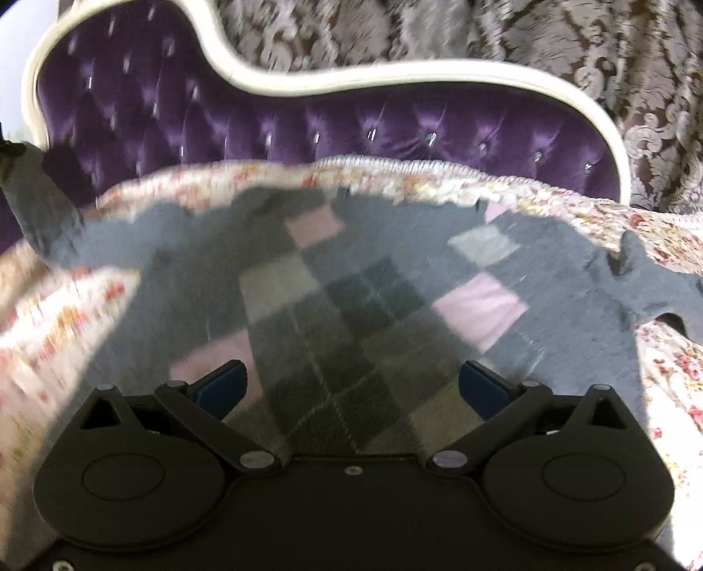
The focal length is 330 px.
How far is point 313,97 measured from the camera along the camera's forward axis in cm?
48.0

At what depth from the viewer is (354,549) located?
36 millimetres

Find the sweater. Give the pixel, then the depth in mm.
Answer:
(351, 281), 227 mm

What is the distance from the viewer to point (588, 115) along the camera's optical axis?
0.386m

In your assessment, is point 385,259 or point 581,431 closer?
point 581,431

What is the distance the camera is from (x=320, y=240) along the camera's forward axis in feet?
0.901

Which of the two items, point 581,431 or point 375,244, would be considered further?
point 375,244

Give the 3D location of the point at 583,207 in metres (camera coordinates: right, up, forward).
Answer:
(0.314, 0.110, 0.364)

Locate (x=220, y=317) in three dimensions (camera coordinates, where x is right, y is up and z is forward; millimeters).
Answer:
(-87, -20, 198)

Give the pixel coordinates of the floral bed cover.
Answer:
(668,351)

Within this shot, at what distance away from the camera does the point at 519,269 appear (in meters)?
0.231

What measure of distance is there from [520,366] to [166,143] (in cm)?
65.9

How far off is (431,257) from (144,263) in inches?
10.12

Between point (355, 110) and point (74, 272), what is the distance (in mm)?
454

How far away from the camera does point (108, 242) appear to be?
0.289 m

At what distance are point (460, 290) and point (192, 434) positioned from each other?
0.188 metres

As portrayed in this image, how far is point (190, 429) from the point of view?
6.3 cm

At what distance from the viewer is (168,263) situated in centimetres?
25.0

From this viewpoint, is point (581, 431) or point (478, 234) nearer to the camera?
point (581, 431)
